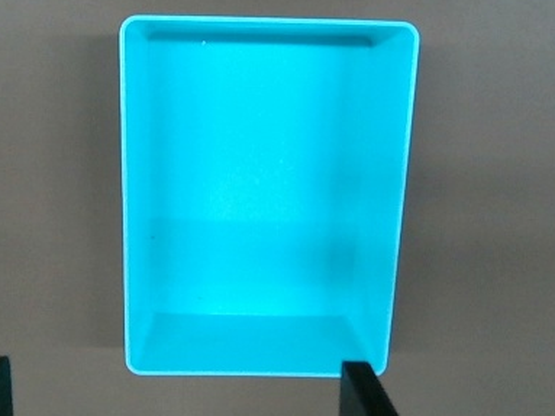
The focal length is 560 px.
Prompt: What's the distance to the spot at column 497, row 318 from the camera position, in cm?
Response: 63.2

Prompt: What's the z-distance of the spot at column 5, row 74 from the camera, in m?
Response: 0.509

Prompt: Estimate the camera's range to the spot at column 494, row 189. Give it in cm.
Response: 59.3

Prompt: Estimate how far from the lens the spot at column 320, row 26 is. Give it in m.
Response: 0.466

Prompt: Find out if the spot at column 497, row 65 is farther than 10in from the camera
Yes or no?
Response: Yes.

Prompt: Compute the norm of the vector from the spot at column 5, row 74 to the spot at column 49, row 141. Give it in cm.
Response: 7.7

